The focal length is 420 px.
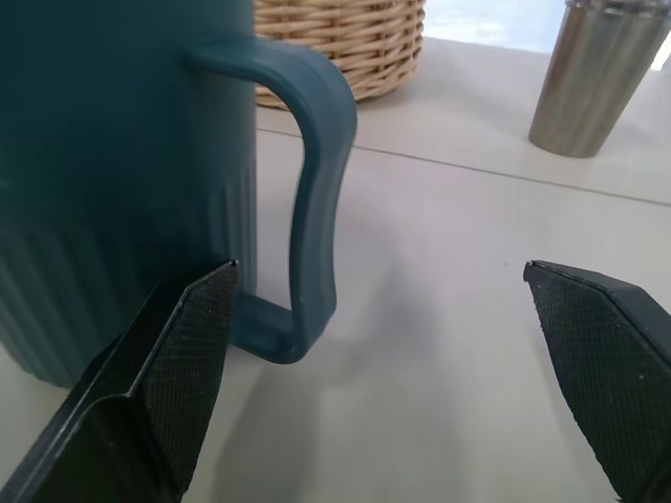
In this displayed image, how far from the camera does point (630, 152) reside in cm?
27.8

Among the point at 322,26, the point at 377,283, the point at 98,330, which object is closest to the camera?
the point at 98,330

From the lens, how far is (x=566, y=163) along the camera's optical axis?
25.5cm

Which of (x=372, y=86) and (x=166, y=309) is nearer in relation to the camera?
(x=166, y=309)

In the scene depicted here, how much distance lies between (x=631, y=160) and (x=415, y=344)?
0.233 metres

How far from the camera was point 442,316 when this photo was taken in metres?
0.144

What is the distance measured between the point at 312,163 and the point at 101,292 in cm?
5.4

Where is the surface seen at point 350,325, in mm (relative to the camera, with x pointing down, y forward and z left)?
(25, 138, -7)

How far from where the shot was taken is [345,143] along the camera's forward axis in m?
0.084

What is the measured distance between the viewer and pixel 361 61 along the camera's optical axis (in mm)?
271

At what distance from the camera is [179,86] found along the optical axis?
0.235 feet

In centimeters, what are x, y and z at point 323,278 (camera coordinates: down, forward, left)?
(0.6, 9.9, 0.2)

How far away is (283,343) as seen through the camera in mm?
102

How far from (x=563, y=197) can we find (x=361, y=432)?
184 mm

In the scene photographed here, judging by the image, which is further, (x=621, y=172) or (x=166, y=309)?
(x=621, y=172)

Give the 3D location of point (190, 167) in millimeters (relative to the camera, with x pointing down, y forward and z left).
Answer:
(-17, 81, 28)

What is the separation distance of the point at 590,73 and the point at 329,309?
22.5 cm

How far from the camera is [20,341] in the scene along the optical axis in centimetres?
10.2

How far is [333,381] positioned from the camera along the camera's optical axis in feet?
0.398

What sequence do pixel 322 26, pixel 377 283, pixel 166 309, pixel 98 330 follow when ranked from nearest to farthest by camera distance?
pixel 166 309, pixel 98 330, pixel 377 283, pixel 322 26

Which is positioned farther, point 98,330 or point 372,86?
point 372,86

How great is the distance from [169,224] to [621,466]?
0.092 meters
